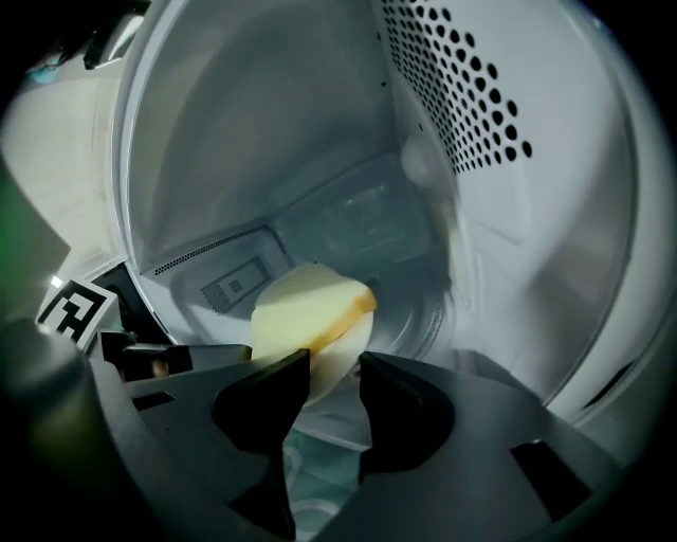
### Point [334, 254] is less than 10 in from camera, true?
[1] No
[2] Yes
[1] No

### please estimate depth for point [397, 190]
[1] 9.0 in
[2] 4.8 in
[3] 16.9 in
[1] 9.0 in

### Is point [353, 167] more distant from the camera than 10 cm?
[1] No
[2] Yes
[2] Yes

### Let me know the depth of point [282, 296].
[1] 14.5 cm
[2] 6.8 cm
[1] 14.5 cm

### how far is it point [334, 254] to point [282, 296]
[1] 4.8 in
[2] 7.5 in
[2] 7.5 in

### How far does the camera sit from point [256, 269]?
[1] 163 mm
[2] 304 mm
[2] 304 mm

